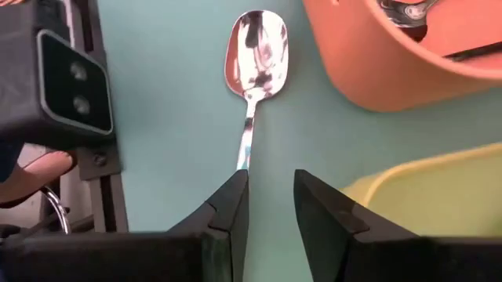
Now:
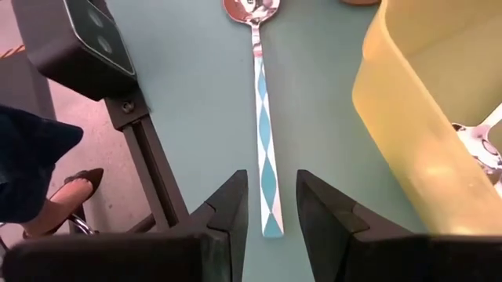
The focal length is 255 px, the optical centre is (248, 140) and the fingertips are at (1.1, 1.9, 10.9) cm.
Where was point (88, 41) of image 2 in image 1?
[58, 110]
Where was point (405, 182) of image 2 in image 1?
out of view
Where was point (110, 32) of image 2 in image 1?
[94, 83]
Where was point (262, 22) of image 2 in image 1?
[259, 100]
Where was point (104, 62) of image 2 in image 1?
[71, 129]
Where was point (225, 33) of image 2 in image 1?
[220, 101]
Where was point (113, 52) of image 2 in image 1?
[90, 111]
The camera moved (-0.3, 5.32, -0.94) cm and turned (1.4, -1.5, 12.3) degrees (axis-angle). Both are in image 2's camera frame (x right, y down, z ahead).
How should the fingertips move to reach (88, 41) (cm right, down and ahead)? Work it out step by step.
In image 1: (58, 110)
Lens distortion: small
Without the rotation = (58, 110) rotated by (-1.4, 1.5, -12.3) degrees = (67, 156)
Parallax in y = 156 - 41 = 115 px
Pixels from centre = 156 - 140 = 16 px
Depth = (focal length · move down - pixels from centre · move ahead) / parallax = (255 · 5.32 - 16 · (-0.94)) / 115 = (1356.6 - (-15.04)) / 115 = 1371.64 / 115 = 11.9 cm
Right of the camera = (x - centre x) · depth / focal length = (88 - 248) · 11.9 / 255 = -7.5 cm
Down from the camera = (y - centre y) · depth / focal length = (41 - 140) · 11.9 / 255 = -4.6 cm
Offset = (right, down, depth) - fingertips = (-7.5, -4.6, 11.9) - (1.1, 1.9, 10.9) = (-8.6, -6.5, 1.0) cm
Would closing now pinch that exact spot? no
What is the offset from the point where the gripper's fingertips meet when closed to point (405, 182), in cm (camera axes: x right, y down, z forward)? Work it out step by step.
In image 1: out of view, so can't triangulate
Depth ≈ 12.5 cm
Right of the camera = (x - centre x) · depth / focal length = (405 - 248) · 12.5 / 255 = 7.7 cm
Down from the camera = (y - centre y) · depth / focal length = (182 - 140) · 12.5 / 255 = 2.1 cm
Offset = (right, down, depth) - fingertips = (7.7, 2.1, 12.5) - (1.1, 1.9, 10.9) = (6.6, 0.2, 1.6) cm
Would closing now pinch that exact spot? no
